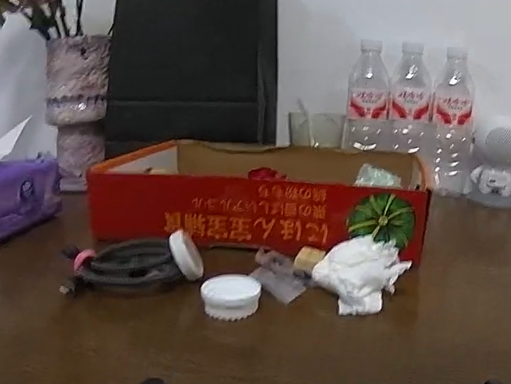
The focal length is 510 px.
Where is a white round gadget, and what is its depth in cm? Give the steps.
Position in the image: (230, 296)
Edges: (202, 297), (259, 297)
Apparent size = 259 - 202 = 57 px
True size ≈ 3.8 cm
Depth = focal length × true size / apparent size = 510 × 3.8 / 57 = 34.0 cm
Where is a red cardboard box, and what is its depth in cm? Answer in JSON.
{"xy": [196, 188], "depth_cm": 43.7}
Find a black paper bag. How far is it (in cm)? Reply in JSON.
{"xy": [193, 62], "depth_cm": 66.6}
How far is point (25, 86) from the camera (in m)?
0.84
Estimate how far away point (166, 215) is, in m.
0.45
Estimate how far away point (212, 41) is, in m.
0.65
